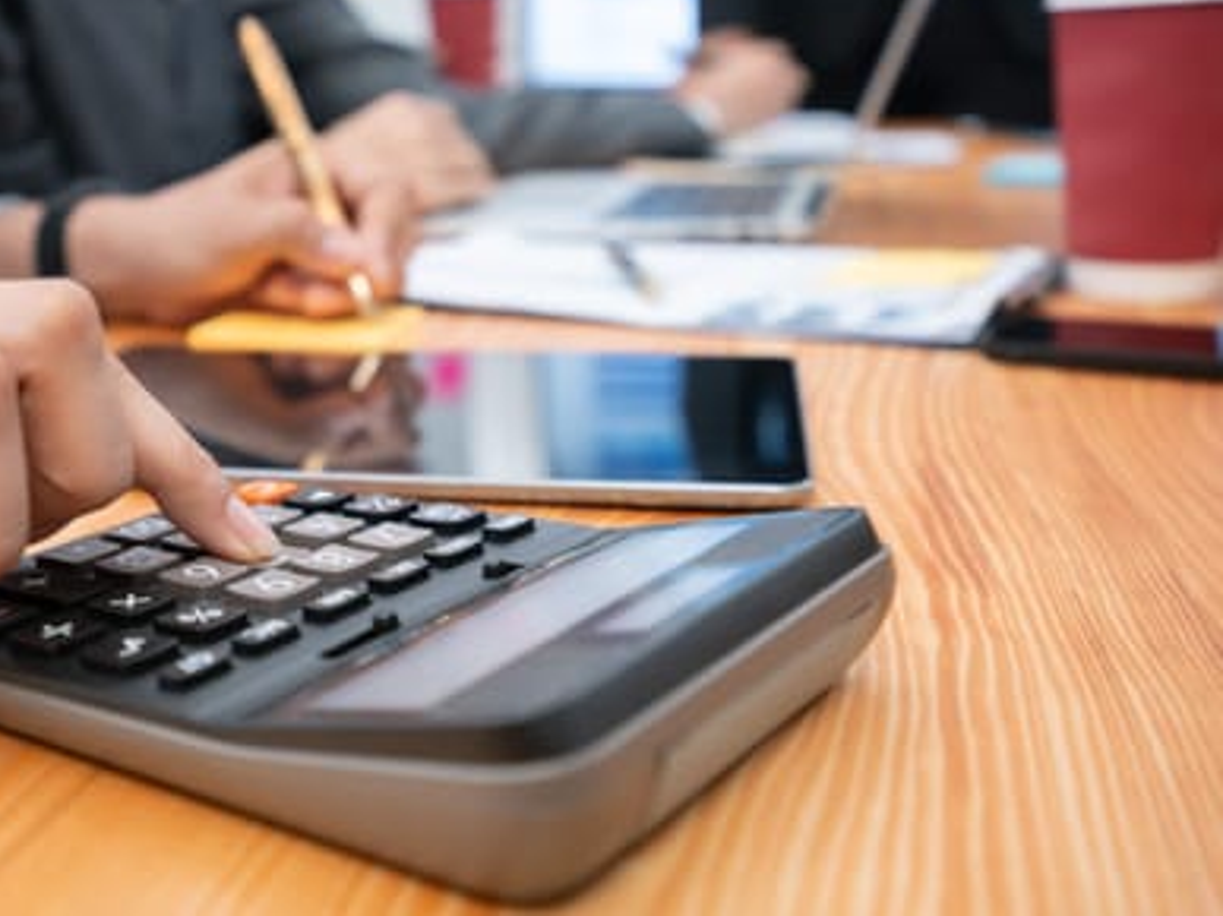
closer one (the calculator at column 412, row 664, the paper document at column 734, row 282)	calculator
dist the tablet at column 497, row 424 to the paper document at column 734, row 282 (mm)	216
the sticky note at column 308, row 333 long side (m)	0.077
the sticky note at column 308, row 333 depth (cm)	81.0
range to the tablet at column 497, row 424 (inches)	26.3
